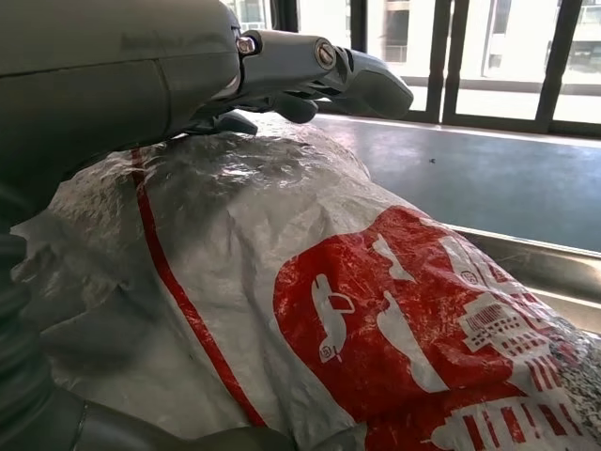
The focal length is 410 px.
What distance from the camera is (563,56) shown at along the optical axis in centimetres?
166.6

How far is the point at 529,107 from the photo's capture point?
5.936ft

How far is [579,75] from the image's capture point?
1.670 m

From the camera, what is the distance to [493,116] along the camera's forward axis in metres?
1.902

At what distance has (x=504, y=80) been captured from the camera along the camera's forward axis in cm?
181.7

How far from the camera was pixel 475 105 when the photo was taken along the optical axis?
192.5 cm

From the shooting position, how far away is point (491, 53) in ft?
5.906
